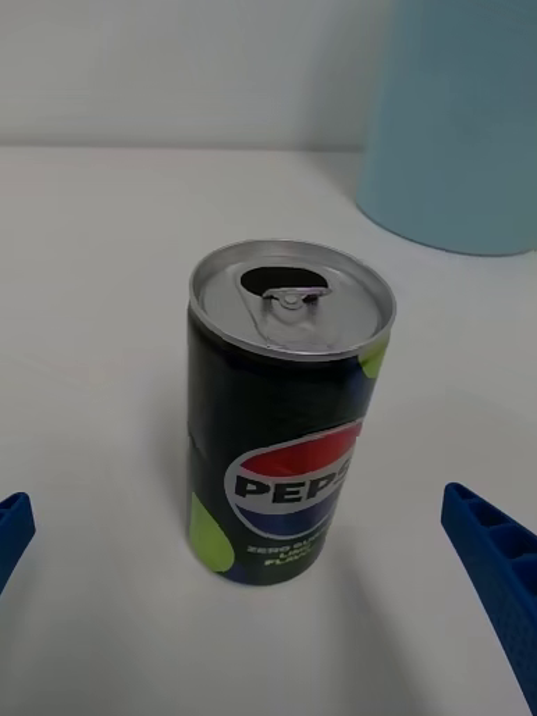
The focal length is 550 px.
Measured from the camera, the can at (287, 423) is 13 cm away.
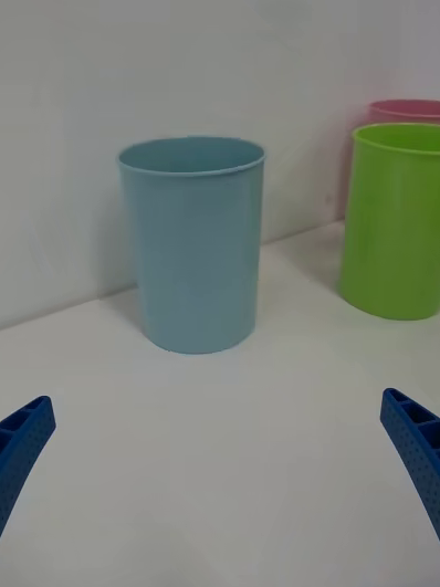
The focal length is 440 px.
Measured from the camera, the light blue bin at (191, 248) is 44 cm away.
